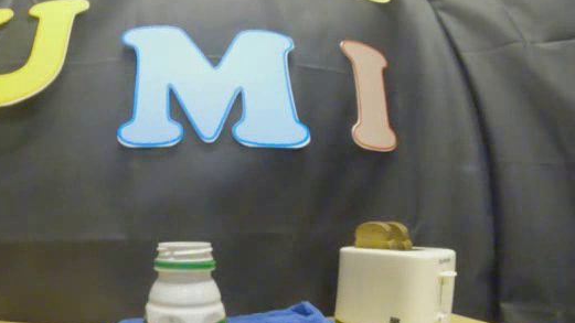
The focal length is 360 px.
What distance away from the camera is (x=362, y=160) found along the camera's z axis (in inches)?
29.82

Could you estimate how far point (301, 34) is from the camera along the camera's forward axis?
0.774m

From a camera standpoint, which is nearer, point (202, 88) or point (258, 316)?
point (258, 316)

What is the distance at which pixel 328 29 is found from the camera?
0.817 meters

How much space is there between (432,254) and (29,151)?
699mm

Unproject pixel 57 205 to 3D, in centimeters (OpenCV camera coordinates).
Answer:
(-38.3, 7.4, 49.1)

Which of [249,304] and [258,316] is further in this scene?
[249,304]

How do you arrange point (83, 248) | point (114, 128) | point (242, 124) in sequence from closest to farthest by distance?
1. point (83, 248)
2. point (114, 128)
3. point (242, 124)

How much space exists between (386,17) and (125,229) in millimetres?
956

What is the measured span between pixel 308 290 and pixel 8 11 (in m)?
0.944

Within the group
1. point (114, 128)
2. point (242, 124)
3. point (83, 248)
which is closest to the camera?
point (83, 248)

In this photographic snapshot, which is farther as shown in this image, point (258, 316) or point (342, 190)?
point (342, 190)

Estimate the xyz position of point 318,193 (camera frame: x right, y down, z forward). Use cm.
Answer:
(6.2, 6.9, 68.8)

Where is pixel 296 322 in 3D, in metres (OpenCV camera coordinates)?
(0.027, 0.264, 0.470)

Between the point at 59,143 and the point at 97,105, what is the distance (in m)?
0.107

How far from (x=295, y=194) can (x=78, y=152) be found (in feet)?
1.330

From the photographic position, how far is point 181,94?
2.003 ft

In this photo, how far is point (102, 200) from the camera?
523 millimetres

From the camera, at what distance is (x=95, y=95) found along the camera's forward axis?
56.3 centimetres

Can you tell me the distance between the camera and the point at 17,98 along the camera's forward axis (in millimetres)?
499

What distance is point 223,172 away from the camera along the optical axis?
612 millimetres

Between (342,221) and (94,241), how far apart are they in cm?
47.9

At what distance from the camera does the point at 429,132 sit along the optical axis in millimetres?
872
